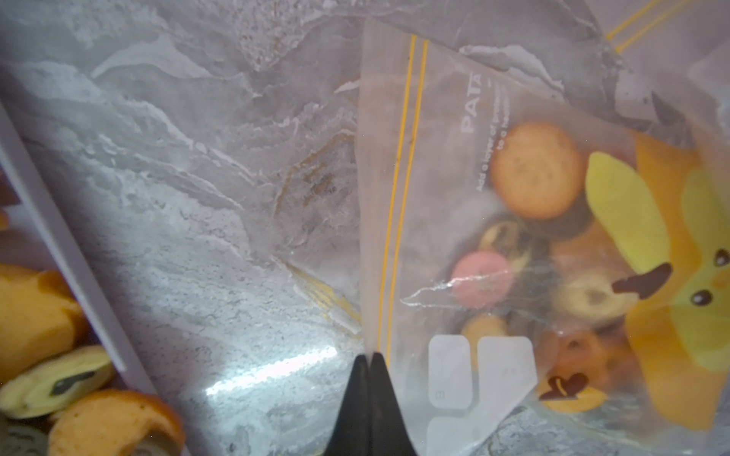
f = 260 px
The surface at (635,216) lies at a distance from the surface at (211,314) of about 185 mm.
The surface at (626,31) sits 129 mm from the camera.
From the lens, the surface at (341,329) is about 129 mm away.
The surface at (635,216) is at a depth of 105 mm.
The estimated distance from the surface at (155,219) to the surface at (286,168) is 56 mm.
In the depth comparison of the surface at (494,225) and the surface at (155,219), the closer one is the surface at (155,219).
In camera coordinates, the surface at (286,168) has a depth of 110 mm.
